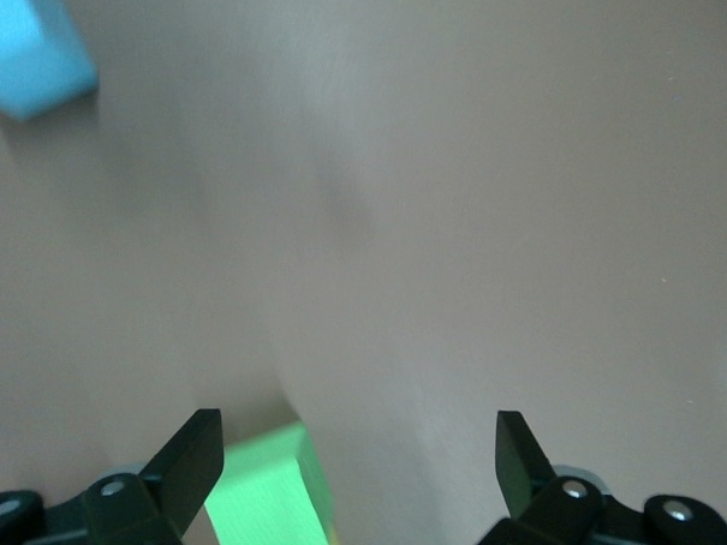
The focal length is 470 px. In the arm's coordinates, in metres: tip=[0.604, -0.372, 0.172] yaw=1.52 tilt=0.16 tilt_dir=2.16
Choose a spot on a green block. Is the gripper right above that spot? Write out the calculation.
Green block: at (270, 491)
Where the gripper would land: (344, 349)
Error right in the picture: about -0.046 m
Error up in the picture: about -0.072 m
Picture right, in the arm's axes = (cos(yaw), sin(yaw)) = (cos(1.52), sin(1.52)) = (0.051, 0.999)
Picture up, in the arm's axes = (-sin(yaw), cos(yaw)) = (-0.999, 0.051)
Move = error right * picture right + error up * picture up = -0.046 * (0.051, 0.999) + (-0.072) * (-0.999, 0.051) = (0.070, -0.050) m
Goal = tip + move = (0.604, -0.372) + (0.070, -0.050) = (0.674, -0.422) m
Distance to move = sqrt(0.070^2 + (-0.050)^2) = 0.086 m
Lined up (within 0.02 m)? 0.086 >= 0.02, so no
